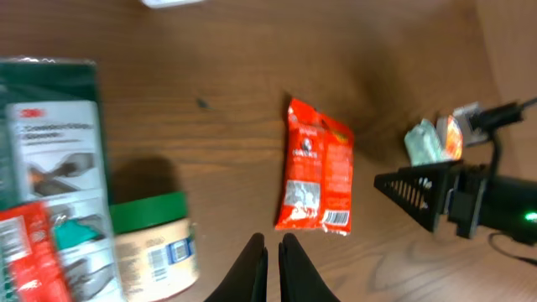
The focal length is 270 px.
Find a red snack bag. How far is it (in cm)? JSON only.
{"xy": [315, 206], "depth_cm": 34.2}
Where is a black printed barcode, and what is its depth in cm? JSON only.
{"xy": [336, 217], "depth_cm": 35.6}
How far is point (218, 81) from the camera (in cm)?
33.7
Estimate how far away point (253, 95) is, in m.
0.36
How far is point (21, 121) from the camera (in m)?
0.23
